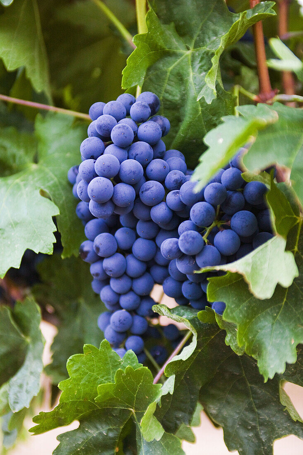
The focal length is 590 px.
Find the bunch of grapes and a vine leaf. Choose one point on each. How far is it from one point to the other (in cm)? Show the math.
Bunch of grapes: pixel (155, 219), depth ≈ 37.8 cm
Vine leaf: pixel (265, 317), depth ≈ 35.3 cm
Gap in the image plane ≈ 8.7 cm
Depth gap = 37.8 - 35.3 = 2.5 cm
Straight-line distance = √(gap in the image plane² + depth gap²) = √(8.7² + 2.5²) = 9.1 cm
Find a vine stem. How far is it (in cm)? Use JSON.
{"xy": [172, 356], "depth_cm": 40.2}
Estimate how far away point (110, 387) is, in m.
0.372
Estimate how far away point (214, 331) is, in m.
0.381
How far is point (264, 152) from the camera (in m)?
0.309
